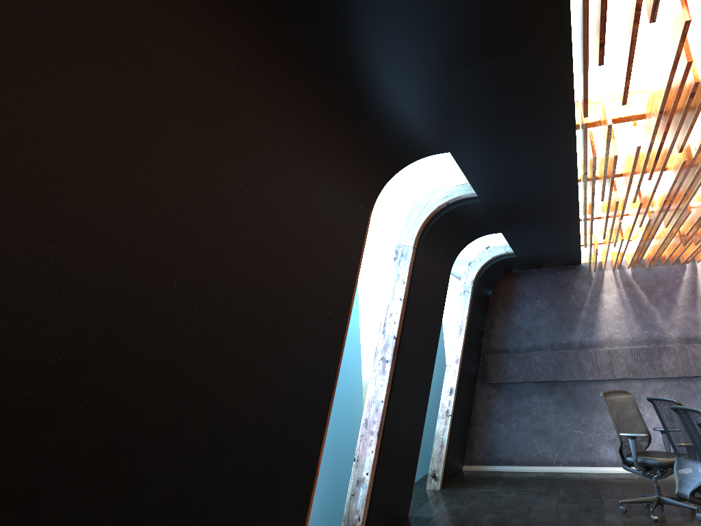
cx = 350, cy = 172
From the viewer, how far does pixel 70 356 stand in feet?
6.68

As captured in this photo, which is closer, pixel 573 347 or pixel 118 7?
pixel 118 7

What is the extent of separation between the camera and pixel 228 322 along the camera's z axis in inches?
114

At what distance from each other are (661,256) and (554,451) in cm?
338

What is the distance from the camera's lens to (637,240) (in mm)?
7440

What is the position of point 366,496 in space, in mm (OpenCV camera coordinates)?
(140, 2812, 5224)

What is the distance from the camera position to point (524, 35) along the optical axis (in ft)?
9.52

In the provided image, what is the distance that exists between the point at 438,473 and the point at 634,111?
20.0 feet

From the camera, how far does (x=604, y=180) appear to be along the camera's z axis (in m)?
4.79

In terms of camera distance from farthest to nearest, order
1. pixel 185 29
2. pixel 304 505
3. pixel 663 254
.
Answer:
pixel 663 254 → pixel 304 505 → pixel 185 29

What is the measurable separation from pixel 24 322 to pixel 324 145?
1.99 metres

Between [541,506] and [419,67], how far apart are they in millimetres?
6010

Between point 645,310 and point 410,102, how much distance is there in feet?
24.7

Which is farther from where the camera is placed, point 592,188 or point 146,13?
point 592,188

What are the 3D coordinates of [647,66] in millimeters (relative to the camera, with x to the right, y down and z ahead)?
(2163, -773, 4375)

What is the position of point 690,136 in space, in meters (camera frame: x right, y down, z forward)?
(2.48, -0.26, 4.38)

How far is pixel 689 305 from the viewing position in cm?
908

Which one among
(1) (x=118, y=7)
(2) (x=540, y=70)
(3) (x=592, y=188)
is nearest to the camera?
(1) (x=118, y=7)

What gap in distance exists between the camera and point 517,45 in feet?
9.82

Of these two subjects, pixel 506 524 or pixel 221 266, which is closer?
pixel 221 266

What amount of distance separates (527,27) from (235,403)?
7.67 feet

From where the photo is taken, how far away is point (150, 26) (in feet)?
7.16

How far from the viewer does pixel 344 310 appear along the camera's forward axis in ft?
13.9
